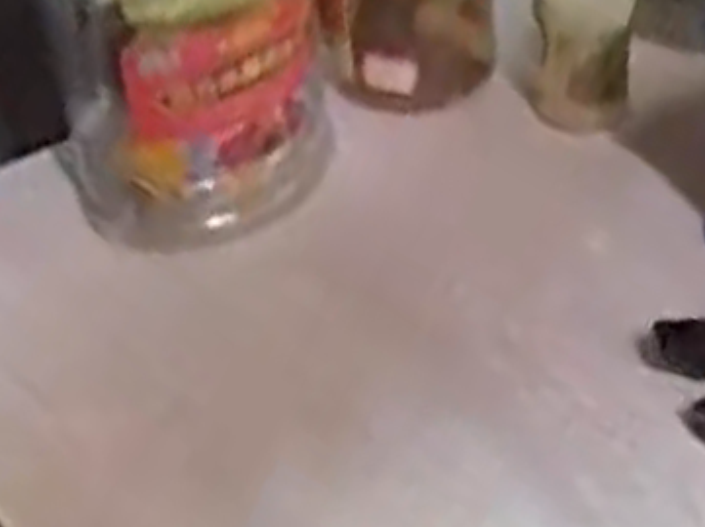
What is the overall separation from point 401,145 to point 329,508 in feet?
0.674

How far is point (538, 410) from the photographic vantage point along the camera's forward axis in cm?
53.2

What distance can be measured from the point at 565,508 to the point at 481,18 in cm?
28.1

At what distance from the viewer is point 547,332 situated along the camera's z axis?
562 mm

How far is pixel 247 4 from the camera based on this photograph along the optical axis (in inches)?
21.82

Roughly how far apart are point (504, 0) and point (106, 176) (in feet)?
0.691

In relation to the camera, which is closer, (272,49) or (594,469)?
(594,469)

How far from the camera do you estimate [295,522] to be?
506 mm

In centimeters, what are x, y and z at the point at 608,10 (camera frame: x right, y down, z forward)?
(11.5, -11.3, 62.8)

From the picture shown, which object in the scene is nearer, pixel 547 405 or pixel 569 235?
pixel 547 405

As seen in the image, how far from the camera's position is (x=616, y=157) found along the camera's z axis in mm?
627

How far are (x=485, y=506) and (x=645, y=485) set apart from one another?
59mm

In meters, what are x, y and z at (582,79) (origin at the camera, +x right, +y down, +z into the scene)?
(0.105, -0.084, 0.637)

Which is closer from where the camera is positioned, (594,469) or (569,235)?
(594,469)

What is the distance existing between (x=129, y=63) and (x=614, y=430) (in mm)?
232

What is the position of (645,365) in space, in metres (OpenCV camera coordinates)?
(0.114, 0.040, 0.539)

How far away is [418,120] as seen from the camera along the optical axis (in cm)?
66.2

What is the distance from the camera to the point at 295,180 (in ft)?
2.099

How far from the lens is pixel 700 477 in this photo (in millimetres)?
500

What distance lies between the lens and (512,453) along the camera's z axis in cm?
51.9

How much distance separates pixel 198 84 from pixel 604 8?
191mm
